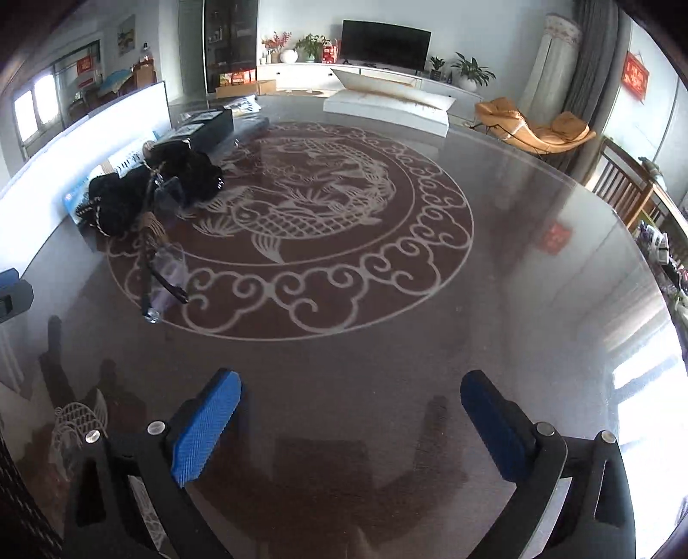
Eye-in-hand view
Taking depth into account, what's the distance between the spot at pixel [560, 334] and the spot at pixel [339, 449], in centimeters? 17.2 centimeters
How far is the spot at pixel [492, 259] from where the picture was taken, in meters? About 0.185 meters from the camera.
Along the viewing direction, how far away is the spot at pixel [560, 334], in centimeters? It's roughly 14.9 centimeters from the lens.
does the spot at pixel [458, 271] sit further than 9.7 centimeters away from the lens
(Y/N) Y.
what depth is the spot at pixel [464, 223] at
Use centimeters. The spot at pixel [464, 223] sits about 20.7 centimeters away.
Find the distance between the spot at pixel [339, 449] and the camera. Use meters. The depth is 0.103 meters.
